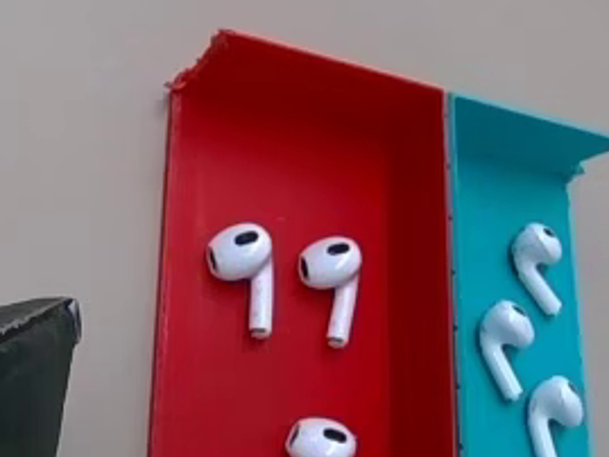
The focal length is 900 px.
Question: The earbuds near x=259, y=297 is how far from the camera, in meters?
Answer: 0.25 meters.

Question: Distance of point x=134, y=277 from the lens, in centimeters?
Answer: 24 centimeters.

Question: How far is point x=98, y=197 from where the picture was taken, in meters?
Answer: 0.25 meters.

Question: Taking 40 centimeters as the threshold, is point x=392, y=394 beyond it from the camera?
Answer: No.

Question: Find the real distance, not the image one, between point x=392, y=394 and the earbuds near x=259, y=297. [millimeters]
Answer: 50 millimeters.

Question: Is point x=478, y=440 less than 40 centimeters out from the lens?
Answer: Yes.

